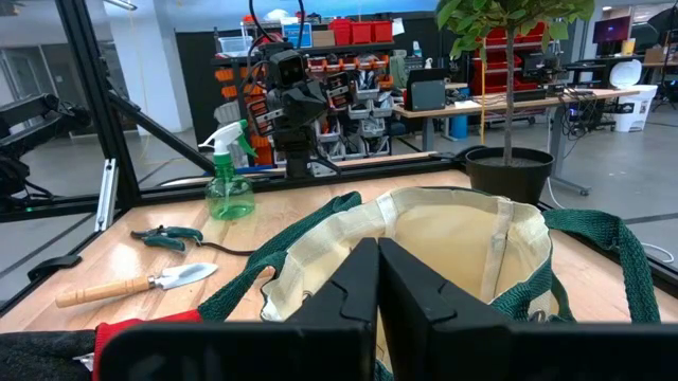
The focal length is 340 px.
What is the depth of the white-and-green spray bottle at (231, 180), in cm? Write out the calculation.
Real size ~ 16.2 cm
Edge pixels: (224, 126), (236, 217)
Size in the image = sqrt((236 - 224)**2 + (217 - 126)**2) = 92 px
Distance = focal length * real size / size in the image = 340 * 16.2 / 92 = 59.9 cm
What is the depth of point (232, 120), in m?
2.641
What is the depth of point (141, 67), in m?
4.622
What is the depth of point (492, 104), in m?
2.339
